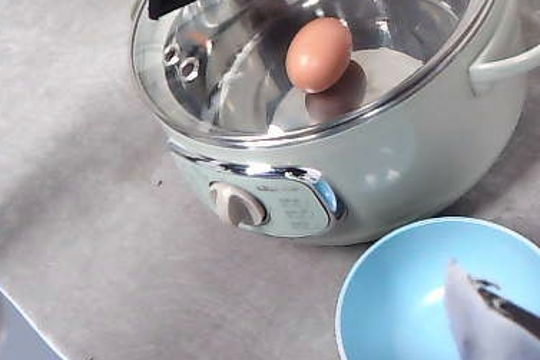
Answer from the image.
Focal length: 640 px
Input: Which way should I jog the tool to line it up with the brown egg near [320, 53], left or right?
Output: Right
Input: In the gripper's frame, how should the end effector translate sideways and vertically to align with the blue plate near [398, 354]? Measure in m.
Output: Right 0.098 m, then down 0.165 m
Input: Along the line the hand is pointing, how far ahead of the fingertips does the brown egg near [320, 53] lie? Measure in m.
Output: 0.321 m
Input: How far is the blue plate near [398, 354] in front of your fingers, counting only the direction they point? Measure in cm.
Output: 19.5 cm
